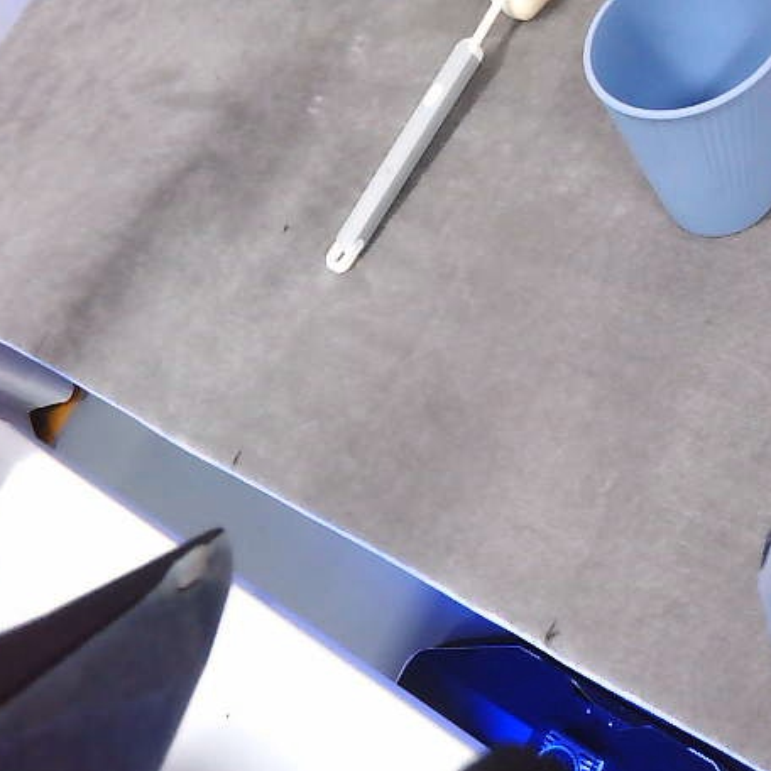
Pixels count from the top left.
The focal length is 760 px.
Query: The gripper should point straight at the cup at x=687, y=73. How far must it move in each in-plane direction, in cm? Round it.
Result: 9 cm right and 9 cm up
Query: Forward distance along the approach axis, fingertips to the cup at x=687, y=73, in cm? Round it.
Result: 27 cm
